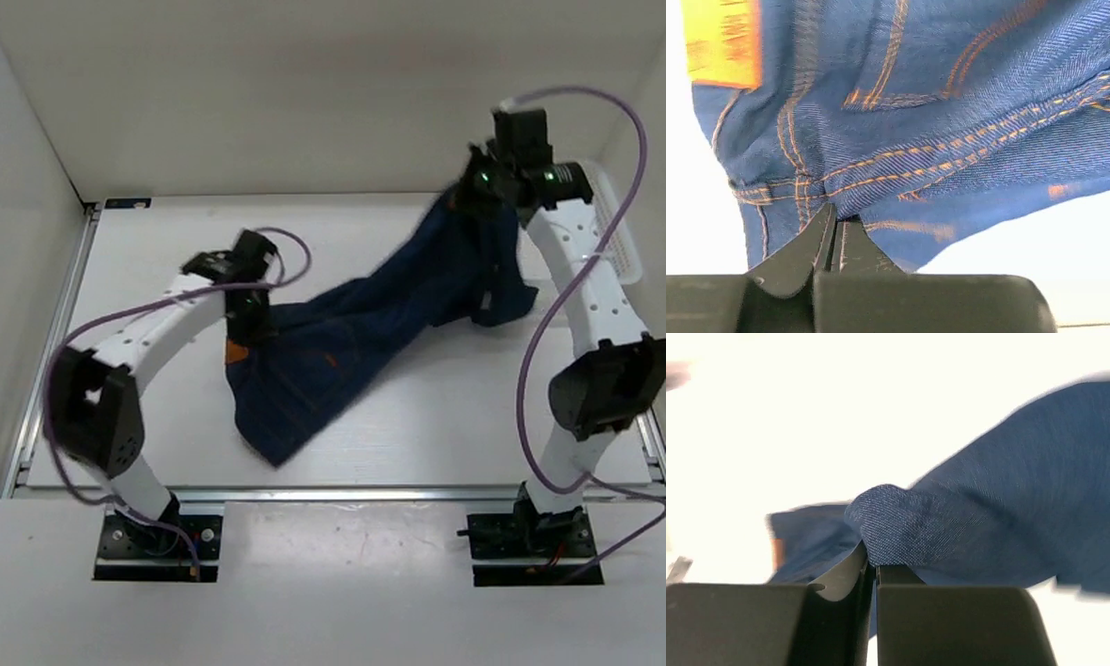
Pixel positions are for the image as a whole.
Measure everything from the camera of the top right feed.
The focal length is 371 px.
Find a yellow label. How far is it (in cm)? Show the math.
Pixel: (719, 13)
Edges: (683, 16), (759, 14)
Size in the image = √((759 − 683)² + (16 − 14)²) = 76 px
True size ≈ 3.8 cm
Distance = focal length × true size ÷ size in the image = 371 × 3.8 ÷ 76 = 18.6 cm
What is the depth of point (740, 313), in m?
0.04
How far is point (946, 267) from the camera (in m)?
0.33
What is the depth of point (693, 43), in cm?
18.3
